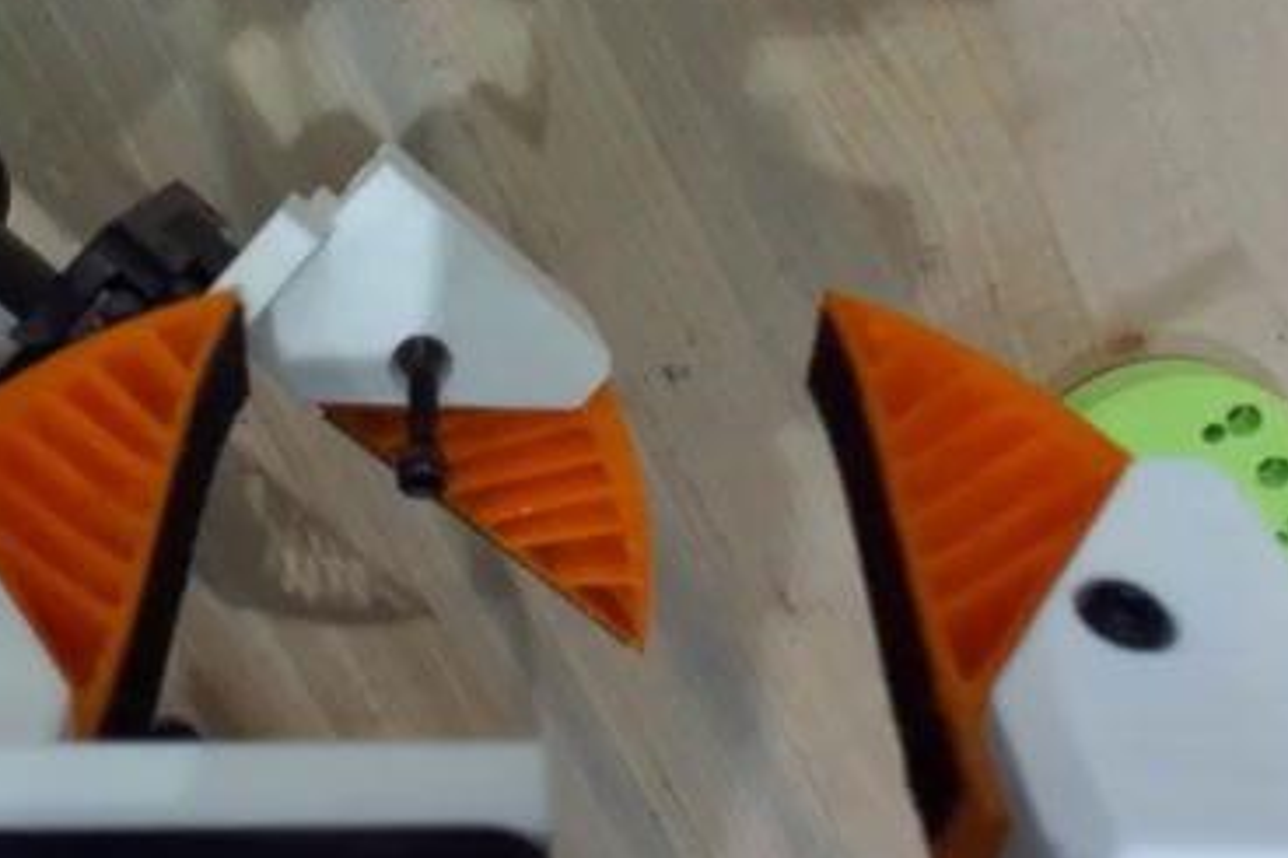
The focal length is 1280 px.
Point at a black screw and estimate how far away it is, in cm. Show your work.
Location: (418, 397)
Endpoints: (421, 334), (421, 495)
Size in pixels = 495 - 334 = 161 px
Real size ~ 2.6 cm
Depth = focal length * real size / size in pixels = 1280 * 2.6 / 161 = 20.7 cm
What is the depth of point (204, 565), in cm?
40.7
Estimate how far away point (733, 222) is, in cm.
37.2
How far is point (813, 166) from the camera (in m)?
0.367
